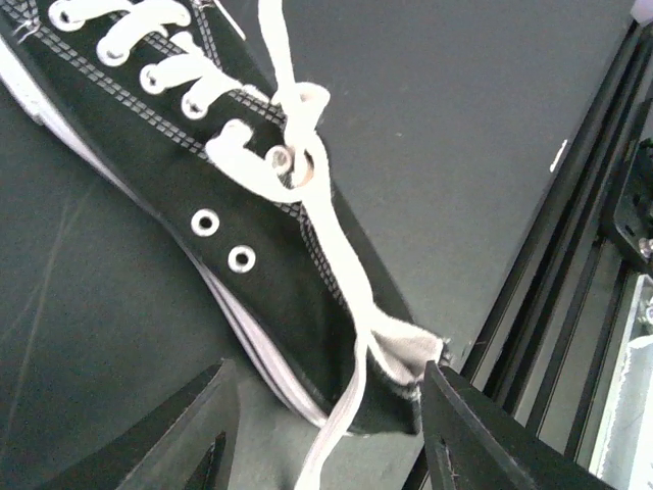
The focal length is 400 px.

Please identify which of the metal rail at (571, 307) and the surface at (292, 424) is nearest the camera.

The surface at (292, 424)

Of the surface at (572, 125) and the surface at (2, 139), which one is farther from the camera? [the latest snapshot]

The surface at (572, 125)

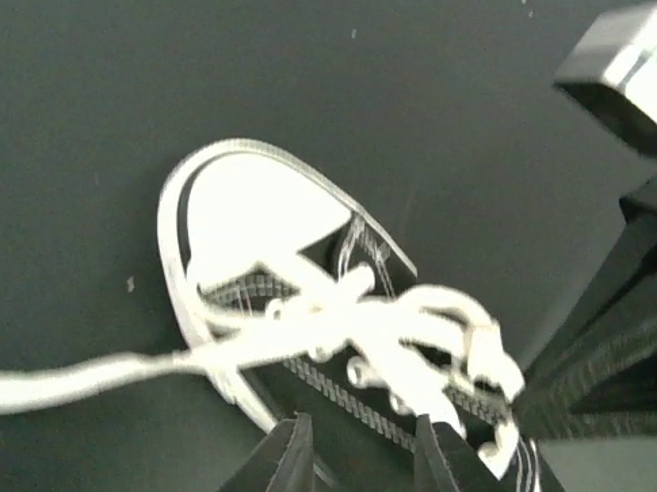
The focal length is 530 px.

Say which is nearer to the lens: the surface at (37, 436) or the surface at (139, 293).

The surface at (37, 436)

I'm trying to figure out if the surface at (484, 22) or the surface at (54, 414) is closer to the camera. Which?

The surface at (54, 414)

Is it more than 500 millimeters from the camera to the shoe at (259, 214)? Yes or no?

No

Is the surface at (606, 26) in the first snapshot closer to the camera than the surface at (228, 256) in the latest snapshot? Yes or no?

No

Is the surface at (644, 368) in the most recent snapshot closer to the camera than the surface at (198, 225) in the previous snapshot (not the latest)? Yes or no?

No

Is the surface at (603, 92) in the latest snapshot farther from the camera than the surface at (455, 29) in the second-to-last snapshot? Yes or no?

No

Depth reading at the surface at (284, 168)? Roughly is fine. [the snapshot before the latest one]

138 millimeters

